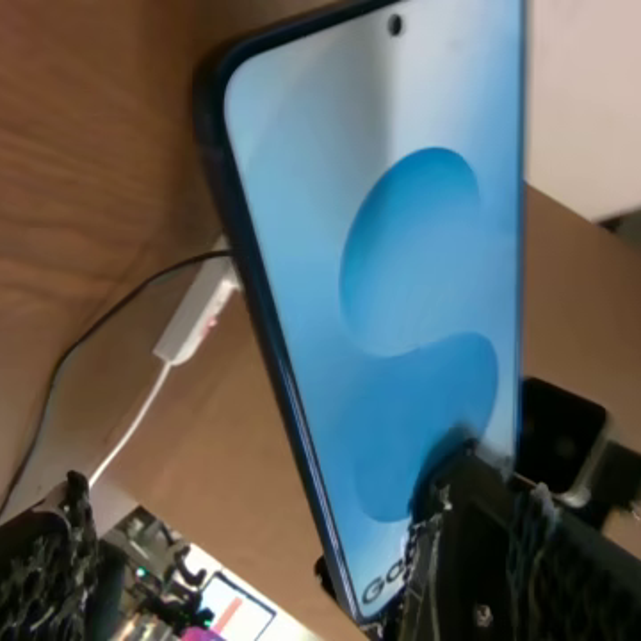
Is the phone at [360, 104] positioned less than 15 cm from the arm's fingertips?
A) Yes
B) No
A
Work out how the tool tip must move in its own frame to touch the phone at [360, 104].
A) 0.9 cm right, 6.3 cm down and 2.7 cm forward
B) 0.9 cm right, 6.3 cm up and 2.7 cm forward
B
